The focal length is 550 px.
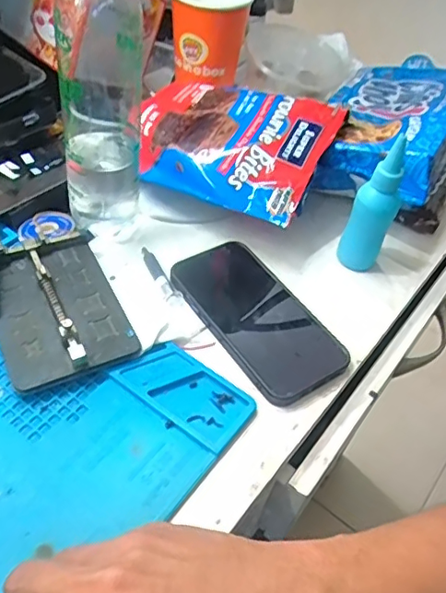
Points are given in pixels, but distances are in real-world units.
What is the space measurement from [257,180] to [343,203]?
10.7cm

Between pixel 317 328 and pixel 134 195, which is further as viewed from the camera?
pixel 134 195

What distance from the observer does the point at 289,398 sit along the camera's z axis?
1.251 feet

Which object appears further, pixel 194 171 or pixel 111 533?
pixel 194 171

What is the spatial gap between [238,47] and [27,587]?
558 millimetres

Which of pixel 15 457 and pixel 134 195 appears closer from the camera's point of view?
pixel 15 457

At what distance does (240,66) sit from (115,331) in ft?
1.32

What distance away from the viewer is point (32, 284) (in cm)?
42.2

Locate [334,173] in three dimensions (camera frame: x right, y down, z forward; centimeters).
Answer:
(10.3, -11.4, 51.6)

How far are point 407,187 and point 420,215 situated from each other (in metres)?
0.06

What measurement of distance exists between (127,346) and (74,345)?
3.7 centimetres

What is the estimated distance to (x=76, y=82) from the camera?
0.54 m

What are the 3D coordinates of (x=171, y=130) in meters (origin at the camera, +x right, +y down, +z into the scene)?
(-0.049, -0.158, 0.526)

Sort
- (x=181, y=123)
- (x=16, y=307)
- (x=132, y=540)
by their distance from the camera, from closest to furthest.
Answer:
(x=132, y=540) < (x=16, y=307) < (x=181, y=123)

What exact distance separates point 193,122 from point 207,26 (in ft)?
0.42

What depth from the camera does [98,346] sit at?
385 millimetres

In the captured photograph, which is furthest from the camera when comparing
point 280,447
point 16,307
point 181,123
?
point 181,123

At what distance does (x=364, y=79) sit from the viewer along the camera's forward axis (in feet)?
2.12

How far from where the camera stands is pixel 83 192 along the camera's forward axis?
1.463 feet

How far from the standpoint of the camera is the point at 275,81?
0.64 meters

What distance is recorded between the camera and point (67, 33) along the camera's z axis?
52.6 centimetres

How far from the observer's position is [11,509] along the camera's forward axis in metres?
0.32

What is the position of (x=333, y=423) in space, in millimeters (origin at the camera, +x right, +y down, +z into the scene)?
(81, 93, 408)
